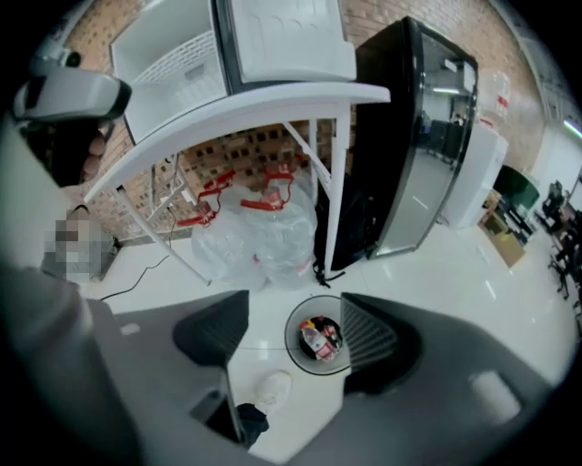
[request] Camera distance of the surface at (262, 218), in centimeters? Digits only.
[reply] 39.2
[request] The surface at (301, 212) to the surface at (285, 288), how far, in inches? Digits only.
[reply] 17.3
